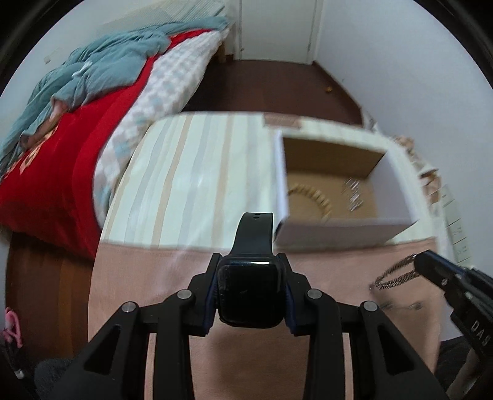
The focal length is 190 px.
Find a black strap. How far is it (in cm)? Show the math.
Position in the image: (254, 232)
Endpoints: (236, 233), (272, 234)
Span in the image = √((272 - 236)² + (234 - 233)²) = 36 px
Real span ≈ 2.1 cm
Depth = focal length × real span / span in the image = 190 × 2.1 / 36 = 11.1 cm
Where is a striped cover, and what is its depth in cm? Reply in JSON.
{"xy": [199, 170], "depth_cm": 27.8}
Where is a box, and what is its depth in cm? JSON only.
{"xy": [322, 164], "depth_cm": 26.2}
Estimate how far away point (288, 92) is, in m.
1.27
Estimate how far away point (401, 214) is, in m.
0.20
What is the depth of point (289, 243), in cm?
21.8
